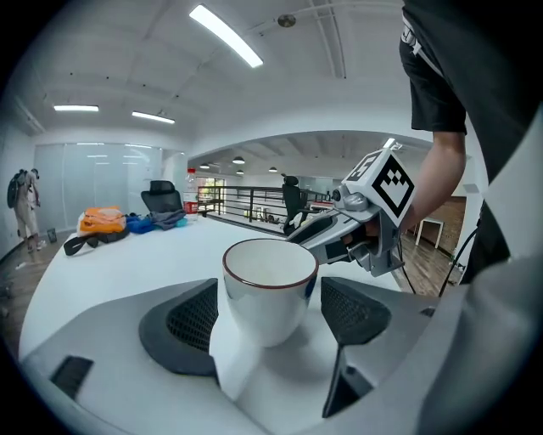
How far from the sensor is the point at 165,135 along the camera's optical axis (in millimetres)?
3287

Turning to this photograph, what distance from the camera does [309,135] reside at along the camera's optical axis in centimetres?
240.9

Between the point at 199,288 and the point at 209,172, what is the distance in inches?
220.97

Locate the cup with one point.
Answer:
(268,289)

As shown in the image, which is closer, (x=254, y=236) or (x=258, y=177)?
(x=254, y=236)

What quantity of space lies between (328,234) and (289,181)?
5.749 ft

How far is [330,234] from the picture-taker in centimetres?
14.4

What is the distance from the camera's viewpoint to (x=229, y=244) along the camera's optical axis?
349mm

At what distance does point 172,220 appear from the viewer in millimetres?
408

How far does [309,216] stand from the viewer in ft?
5.276

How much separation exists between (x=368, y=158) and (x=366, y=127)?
269.9 centimetres

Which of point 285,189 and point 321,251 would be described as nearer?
point 321,251

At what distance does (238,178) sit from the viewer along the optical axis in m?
4.945

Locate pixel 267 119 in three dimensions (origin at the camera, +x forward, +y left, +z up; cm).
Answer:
(260.3, 13.2, 232.4)

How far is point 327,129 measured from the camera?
207.7 cm

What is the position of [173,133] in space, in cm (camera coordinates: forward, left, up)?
(348.9, 365.1, 306.4)

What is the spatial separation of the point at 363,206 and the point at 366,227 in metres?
0.026

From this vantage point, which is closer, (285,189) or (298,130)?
(285,189)
